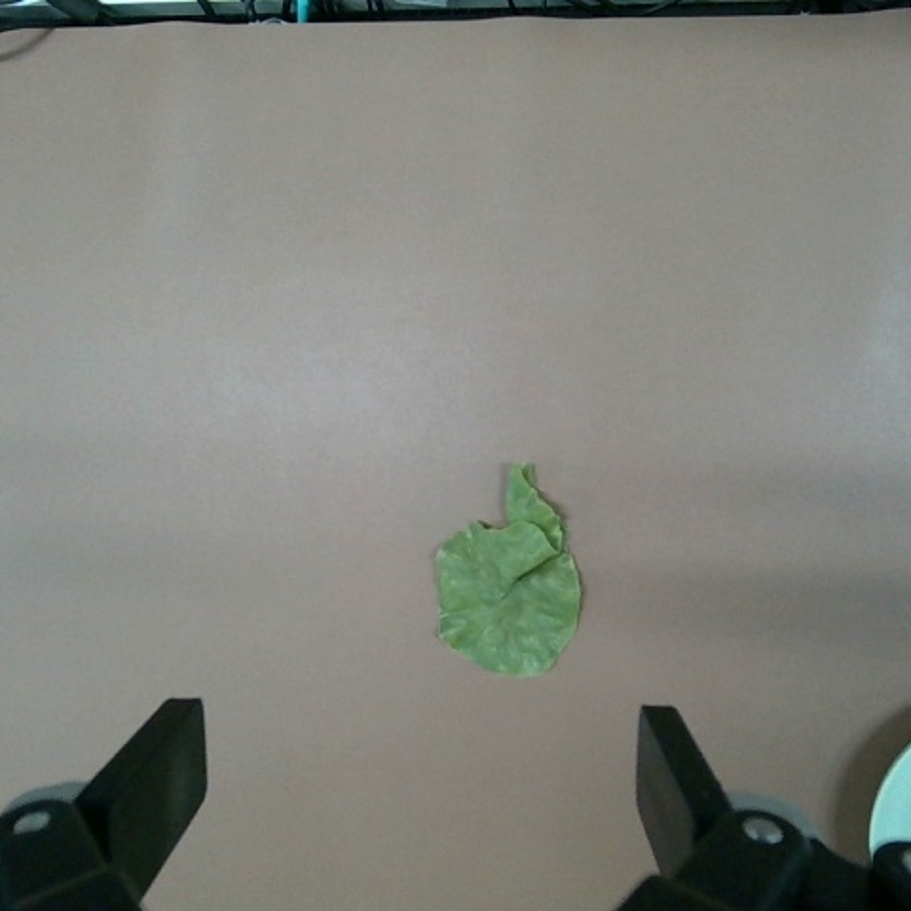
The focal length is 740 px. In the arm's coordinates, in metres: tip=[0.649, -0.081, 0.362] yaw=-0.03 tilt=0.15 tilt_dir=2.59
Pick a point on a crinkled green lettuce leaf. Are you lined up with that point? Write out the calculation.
Crinkled green lettuce leaf: pixel (507, 579)
Where the gripper would land: (521, 546)
Offset right in the picture ≈ -0.010 m
Offset up in the picture ≈ -0.024 m
Picture right, in the arm's axes = (cos(yaw), sin(yaw)) = (cos(-0.03), sin(-0.03)) = (1.000, -0.030)
Picture up, in the arm's axes = (-sin(yaw), cos(yaw)) = (0.030, 1.000)
Move = offset right × picture right + offset up × picture up = -0.010 × (1.000, -0.030) + (-0.024) × (0.030, 1.000) = (-0.011, -0.024) m
Target = tip + move = (0.649, -0.081) + (-0.011, -0.024) = (0.638, -0.105) m
Distance to move = √((-0.011)² + (-0.024)²) = 0.026 m
Lined up (within 0.02 m)? 0.026 ≥ 0.02, so no
